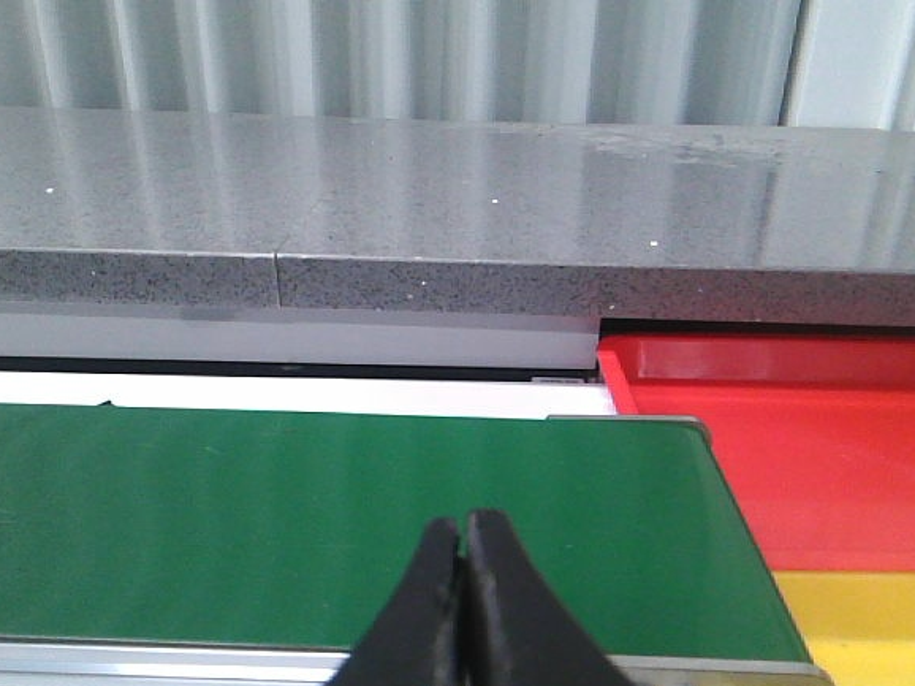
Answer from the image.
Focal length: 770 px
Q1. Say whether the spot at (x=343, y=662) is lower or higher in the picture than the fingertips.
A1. Lower.

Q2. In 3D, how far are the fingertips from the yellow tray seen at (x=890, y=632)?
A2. Approximately 0.295 m.

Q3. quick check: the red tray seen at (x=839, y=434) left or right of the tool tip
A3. right

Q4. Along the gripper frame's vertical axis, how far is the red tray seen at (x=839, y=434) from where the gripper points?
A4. 0.143 m down.

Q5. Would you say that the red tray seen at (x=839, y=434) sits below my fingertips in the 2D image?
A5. No.

